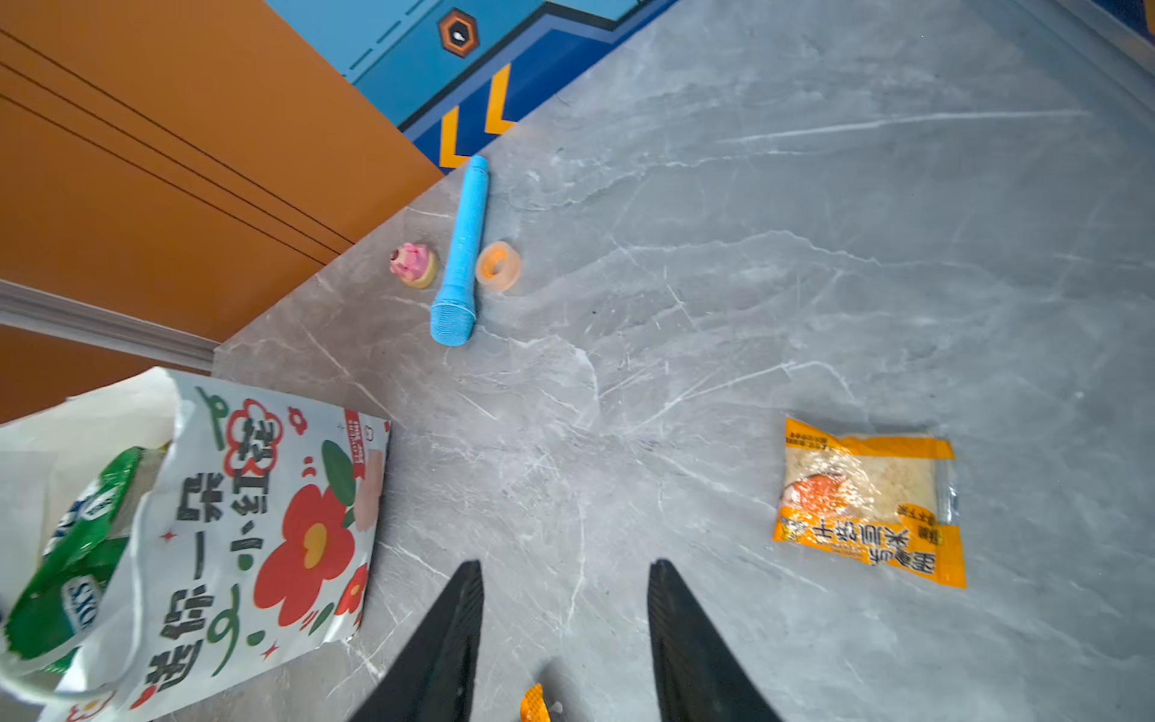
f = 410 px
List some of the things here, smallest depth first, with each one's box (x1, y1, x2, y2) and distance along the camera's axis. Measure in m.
small orange packet: [774, 418, 966, 589]; 0.232 m
white floral paper bag: [0, 369, 390, 722]; 0.274 m
blue toy microphone: [431, 156, 488, 347]; 0.433 m
orange tape roll: [476, 241, 521, 292]; 0.467 m
pink cupcake toy: [390, 242, 437, 289]; 0.508 m
orange cabinet: [0, 0, 442, 341]; 0.513 m

